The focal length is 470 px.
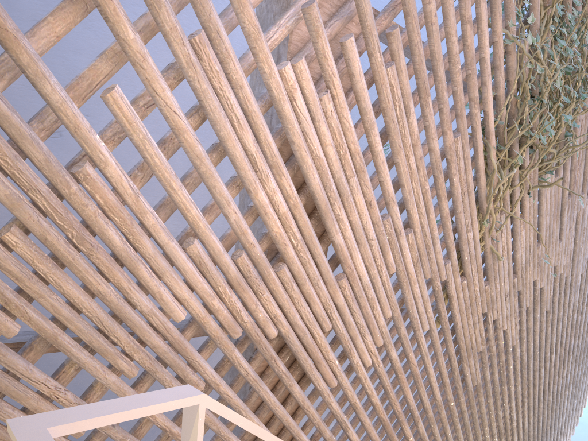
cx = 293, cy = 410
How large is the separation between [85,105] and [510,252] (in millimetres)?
1979

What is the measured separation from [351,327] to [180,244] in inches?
24.7

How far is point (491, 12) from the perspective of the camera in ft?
4.59

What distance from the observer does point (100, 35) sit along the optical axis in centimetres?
200

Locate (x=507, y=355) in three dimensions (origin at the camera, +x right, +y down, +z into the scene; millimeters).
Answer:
(1204, -309, 2666)

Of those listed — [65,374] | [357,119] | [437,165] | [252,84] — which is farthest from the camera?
[357,119]

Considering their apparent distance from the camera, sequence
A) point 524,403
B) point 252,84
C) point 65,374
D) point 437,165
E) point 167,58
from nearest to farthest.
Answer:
point 65,374, point 252,84, point 437,165, point 167,58, point 524,403

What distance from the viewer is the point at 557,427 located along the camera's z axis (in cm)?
437

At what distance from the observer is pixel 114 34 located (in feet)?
2.44

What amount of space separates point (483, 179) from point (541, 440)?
9.85 feet

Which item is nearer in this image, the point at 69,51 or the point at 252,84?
the point at 252,84

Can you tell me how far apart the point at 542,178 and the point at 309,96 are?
1.45 m

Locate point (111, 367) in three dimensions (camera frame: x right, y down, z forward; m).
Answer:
(-0.39, -0.09, 1.01)

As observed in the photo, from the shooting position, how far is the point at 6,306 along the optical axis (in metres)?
0.77

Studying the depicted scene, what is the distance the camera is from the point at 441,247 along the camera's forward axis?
179 centimetres

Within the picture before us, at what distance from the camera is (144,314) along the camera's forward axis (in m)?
0.95

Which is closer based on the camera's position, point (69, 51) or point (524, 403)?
point (69, 51)

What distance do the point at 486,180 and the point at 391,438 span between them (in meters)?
1.05

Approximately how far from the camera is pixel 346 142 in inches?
46.4

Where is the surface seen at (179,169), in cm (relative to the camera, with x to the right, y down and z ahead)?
(-59, -124, 242)

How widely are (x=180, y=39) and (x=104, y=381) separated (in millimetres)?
614

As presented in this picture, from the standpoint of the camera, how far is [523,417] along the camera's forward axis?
344 centimetres

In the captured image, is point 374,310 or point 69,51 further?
point 69,51
